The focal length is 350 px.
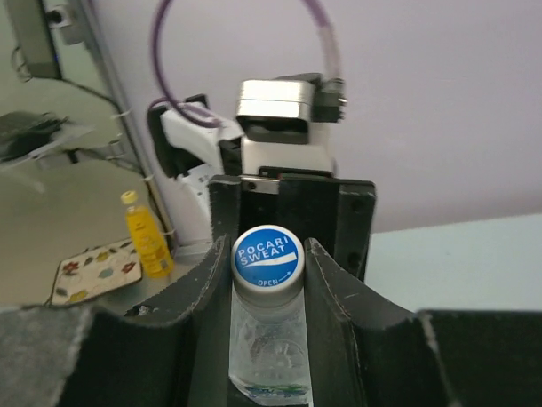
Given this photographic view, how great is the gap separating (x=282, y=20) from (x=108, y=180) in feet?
1.818

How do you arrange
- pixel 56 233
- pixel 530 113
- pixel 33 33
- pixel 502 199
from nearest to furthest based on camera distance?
pixel 33 33, pixel 530 113, pixel 502 199, pixel 56 233

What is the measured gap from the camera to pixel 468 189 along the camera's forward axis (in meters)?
0.849

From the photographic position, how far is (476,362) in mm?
31

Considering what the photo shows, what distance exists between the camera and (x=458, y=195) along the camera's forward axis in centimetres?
85.9

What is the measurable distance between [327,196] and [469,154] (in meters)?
0.730

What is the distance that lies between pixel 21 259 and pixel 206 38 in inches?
32.94

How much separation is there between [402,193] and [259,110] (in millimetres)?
744

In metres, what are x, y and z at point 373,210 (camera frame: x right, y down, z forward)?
(0.061, 0.004, 0.206)

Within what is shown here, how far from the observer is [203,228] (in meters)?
0.929

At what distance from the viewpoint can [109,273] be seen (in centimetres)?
86.6

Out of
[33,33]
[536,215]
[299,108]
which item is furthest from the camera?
[536,215]

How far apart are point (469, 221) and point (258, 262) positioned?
0.869 metres

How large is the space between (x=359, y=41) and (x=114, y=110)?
530 mm

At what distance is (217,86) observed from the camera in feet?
2.425

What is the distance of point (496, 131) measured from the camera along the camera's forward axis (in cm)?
77.3

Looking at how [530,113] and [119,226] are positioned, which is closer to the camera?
[530,113]

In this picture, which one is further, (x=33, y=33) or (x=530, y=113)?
(x=530, y=113)

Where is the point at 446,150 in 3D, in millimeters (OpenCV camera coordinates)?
(407, -123, 800)

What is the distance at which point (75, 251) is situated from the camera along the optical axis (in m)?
0.996

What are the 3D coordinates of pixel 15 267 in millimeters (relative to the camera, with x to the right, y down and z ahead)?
(-745, 185, 1005)

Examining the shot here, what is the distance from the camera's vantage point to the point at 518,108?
74.6cm

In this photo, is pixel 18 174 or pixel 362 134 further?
pixel 18 174
